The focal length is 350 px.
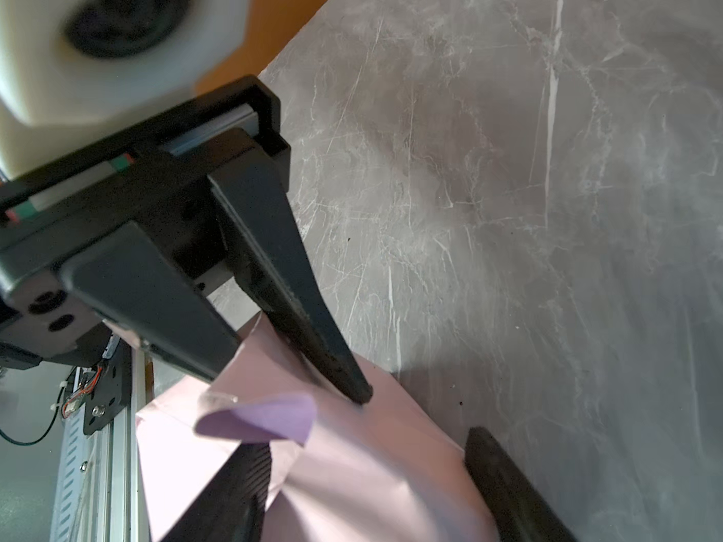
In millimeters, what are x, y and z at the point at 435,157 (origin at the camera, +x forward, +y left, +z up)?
(292, -64, 92)

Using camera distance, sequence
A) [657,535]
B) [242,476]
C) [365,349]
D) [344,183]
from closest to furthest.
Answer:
[242,476], [657,535], [365,349], [344,183]

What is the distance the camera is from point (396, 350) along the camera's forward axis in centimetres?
24.9

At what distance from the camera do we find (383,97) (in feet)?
1.173

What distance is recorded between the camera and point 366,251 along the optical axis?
29.5cm

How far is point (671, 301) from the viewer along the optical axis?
0.177 m

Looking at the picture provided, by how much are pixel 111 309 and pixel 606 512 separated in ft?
0.703

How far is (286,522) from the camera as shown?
8.5 cm

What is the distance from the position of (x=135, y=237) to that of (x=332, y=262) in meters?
0.225

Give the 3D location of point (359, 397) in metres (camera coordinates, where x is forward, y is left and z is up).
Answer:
(0.108, 0.001, -0.035)

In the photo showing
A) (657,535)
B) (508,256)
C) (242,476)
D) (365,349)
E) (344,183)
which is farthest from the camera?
(344,183)

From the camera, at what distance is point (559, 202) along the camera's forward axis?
0.224 meters

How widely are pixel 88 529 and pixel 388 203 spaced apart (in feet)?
1.349

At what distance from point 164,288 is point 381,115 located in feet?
1.013

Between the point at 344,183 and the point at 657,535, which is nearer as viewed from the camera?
the point at 657,535

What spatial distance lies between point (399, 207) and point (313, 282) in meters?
0.200

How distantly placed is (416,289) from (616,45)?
22.2cm

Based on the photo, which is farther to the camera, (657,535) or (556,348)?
(556,348)

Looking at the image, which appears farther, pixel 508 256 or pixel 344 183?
pixel 344 183

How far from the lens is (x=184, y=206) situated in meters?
0.104

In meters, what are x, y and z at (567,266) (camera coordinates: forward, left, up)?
(0.209, -0.125, 0.003)

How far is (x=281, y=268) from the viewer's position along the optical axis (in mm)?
104

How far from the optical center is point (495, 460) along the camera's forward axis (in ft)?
0.267
